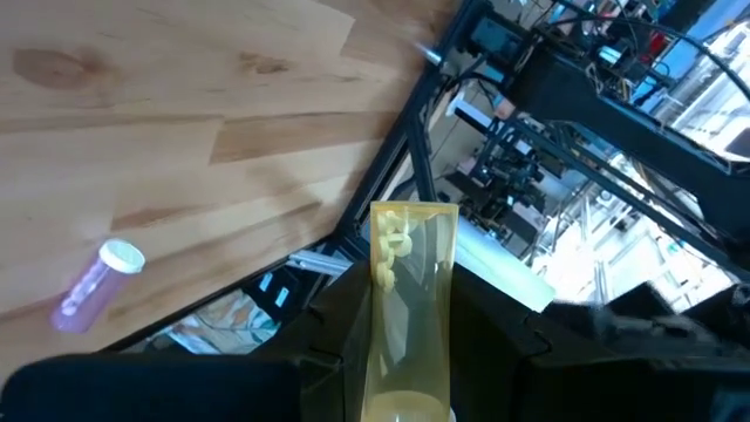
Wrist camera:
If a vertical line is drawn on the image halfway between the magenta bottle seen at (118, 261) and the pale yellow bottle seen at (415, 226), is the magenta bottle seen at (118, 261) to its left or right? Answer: Left
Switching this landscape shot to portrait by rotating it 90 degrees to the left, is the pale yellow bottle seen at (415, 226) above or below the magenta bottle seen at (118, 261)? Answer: Above
